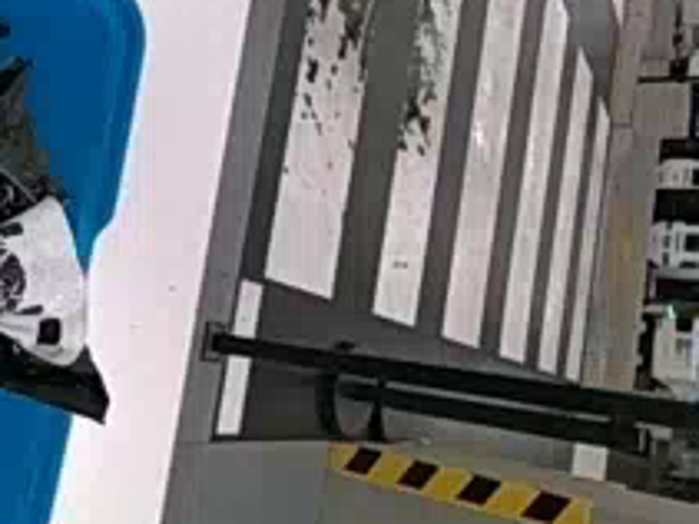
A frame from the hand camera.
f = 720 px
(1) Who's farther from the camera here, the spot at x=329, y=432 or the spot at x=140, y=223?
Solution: spot at x=329, y=432
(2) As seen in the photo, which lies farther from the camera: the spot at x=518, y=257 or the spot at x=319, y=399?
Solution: spot at x=518, y=257
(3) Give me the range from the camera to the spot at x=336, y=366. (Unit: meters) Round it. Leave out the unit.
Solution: 1.6
